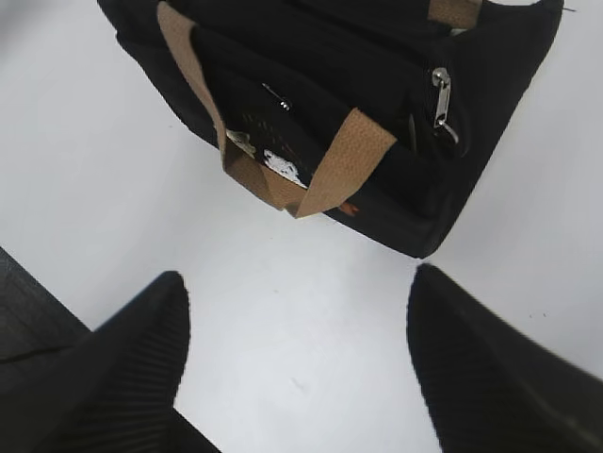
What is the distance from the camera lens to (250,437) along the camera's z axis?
410 millimetres

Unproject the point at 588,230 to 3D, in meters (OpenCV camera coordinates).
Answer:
(0.223, 0.016, 0.365)

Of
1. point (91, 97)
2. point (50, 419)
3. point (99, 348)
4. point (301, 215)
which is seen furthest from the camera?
point (91, 97)

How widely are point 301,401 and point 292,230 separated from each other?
0.148 meters

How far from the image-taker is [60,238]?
0.471 meters

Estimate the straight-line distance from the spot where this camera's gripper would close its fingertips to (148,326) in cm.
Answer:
4.2

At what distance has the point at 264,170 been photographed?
375 millimetres

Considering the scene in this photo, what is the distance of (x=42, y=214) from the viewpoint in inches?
18.83

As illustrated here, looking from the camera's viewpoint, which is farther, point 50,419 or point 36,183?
point 36,183

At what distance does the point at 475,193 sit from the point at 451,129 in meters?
0.154

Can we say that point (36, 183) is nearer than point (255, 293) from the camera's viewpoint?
No

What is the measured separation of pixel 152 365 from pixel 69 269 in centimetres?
42.5

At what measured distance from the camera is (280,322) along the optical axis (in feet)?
1.355

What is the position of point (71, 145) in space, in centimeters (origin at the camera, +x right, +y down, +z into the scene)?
(-23.9, -6.6, 47.8)

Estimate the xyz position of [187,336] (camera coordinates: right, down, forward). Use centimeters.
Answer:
(-3.0, 3.3, 12.0)

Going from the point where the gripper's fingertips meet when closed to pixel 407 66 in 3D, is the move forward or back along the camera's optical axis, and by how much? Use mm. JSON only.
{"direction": "forward", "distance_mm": 97}

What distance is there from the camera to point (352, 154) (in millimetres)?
235

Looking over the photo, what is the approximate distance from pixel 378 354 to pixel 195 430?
18.0cm

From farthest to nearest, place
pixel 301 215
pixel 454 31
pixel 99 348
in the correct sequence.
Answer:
1. pixel 301 215
2. pixel 454 31
3. pixel 99 348

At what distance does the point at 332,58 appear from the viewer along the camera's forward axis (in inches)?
9.06

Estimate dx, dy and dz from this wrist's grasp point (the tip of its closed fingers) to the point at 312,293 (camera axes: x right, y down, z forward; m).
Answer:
(0.009, 0.048, 0.288)

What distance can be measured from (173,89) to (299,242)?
167mm

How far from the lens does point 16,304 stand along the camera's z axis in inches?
50.58

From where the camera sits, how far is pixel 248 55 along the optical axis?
248mm

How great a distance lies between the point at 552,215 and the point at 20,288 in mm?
1355

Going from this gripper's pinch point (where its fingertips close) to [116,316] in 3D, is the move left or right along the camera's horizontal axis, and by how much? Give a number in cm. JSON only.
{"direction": "left", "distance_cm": 3.6}
